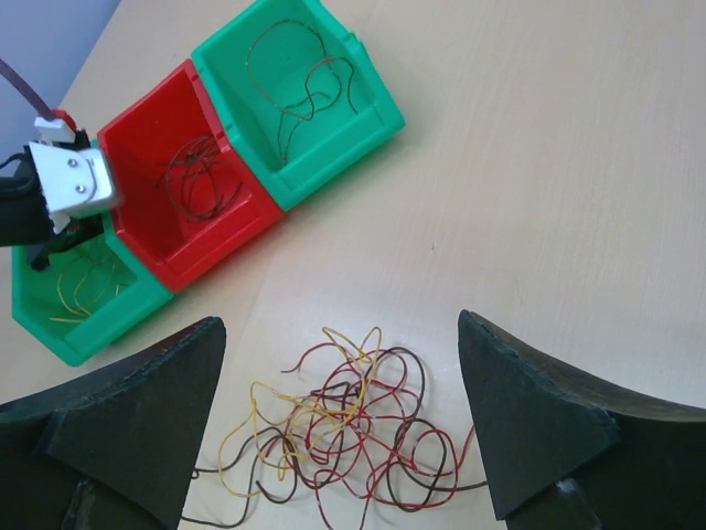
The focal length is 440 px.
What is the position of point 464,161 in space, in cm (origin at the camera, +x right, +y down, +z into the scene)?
(8.4, -8.1, 33.4)

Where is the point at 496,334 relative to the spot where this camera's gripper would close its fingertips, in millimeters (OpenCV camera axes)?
(44, -1, -31)

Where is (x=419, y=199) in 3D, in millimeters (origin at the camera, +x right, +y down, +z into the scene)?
(50, -53, 337)

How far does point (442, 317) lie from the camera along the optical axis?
296 millimetres

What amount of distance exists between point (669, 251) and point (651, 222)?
0.021 meters

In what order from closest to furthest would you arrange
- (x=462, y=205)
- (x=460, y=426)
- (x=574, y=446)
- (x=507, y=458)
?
(x=574, y=446) < (x=507, y=458) < (x=460, y=426) < (x=462, y=205)

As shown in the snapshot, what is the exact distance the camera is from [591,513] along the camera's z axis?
69mm

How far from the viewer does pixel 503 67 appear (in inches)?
13.79

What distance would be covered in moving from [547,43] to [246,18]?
25.5cm

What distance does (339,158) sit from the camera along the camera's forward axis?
33.7 centimetres

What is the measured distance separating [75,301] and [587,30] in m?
0.508

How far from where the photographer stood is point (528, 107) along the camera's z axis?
0.328 m

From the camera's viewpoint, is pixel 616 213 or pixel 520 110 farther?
pixel 520 110

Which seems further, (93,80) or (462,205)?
(93,80)

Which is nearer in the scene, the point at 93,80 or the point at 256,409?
the point at 256,409

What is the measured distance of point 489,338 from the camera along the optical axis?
0.116m

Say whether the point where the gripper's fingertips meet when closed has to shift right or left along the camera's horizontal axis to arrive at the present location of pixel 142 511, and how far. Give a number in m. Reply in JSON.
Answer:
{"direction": "left", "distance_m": 0.040}

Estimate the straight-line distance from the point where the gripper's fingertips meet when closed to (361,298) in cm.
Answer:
17.9

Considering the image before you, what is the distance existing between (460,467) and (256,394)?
15.9 centimetres

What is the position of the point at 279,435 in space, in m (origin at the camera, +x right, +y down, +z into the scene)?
(-0.054, 0.121, 0.314)

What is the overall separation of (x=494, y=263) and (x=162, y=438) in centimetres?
24.3

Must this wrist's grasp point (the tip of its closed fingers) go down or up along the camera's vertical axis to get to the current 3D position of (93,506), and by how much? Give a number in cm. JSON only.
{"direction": "down", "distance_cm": 2.2}

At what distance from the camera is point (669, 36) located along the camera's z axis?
0.303 metres

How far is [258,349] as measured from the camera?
348 mm

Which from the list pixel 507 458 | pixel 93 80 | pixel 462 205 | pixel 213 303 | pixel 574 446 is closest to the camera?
pixel 574 446

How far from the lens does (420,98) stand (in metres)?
0.373
